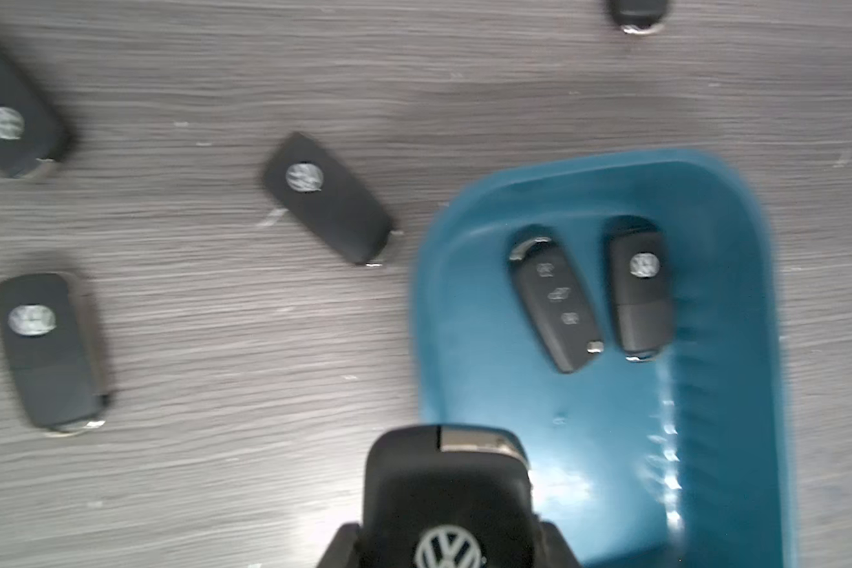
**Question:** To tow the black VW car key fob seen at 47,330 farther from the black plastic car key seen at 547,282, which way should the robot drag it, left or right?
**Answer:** left

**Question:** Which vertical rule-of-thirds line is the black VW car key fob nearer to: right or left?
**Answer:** left

